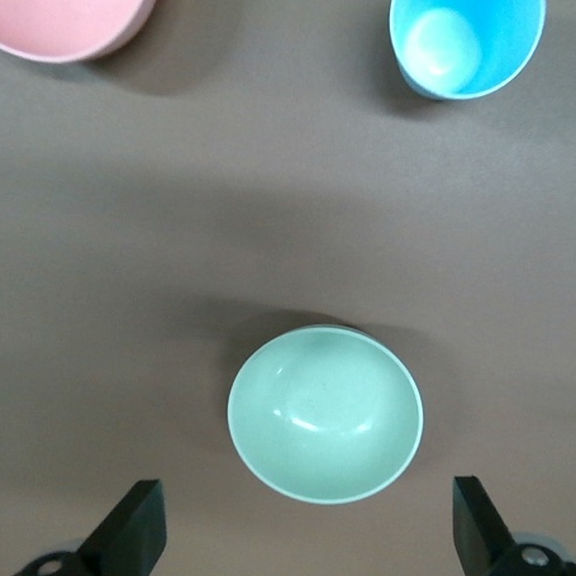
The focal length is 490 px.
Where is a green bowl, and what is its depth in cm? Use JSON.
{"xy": [327, 414], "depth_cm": 38.5}
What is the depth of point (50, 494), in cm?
42.4
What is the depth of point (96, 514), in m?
0.428
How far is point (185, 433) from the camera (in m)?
0.403
